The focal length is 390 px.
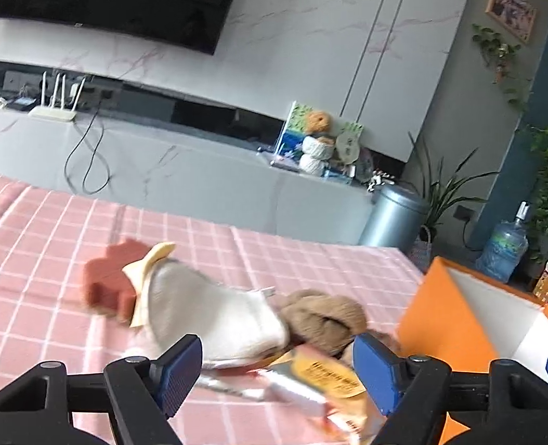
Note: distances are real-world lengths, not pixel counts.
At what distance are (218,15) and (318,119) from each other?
66.1cm

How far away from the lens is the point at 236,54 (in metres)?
1.649

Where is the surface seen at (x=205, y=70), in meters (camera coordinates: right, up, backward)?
(-0.309, 0.689, -1.645)

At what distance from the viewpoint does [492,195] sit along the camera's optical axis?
2357 mm

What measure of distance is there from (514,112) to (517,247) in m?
0.911

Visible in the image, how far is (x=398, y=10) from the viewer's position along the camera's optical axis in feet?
5.623

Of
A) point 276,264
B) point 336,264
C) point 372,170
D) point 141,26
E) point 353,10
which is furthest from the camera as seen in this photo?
point 372,170

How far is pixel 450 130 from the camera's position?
209.6 cm

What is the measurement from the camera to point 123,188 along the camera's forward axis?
59.35 inches

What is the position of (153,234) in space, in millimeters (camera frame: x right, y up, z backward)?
(-169, -15, -529)

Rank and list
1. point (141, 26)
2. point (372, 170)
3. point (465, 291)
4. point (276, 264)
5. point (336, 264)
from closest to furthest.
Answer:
point (465, 291), point (276, 264), point (336, 264), point (141, 26), point (372, 170)

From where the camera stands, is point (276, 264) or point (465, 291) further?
point (276, 264)

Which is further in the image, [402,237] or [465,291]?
[402,237]

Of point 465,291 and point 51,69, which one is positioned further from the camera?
point 51,69

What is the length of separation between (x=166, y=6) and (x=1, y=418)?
1.679m

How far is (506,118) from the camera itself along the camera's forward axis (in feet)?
7.052

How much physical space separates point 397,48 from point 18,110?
5.912ft

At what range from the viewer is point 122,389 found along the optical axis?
78 mm

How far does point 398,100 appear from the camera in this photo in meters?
1.926

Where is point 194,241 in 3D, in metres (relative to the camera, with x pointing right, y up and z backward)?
(-0.114, -0.027, -0.547)

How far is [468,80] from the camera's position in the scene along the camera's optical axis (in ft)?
6.534

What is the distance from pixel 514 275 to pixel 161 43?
2796 mm

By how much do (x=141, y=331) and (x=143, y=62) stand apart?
153.6 centimetres
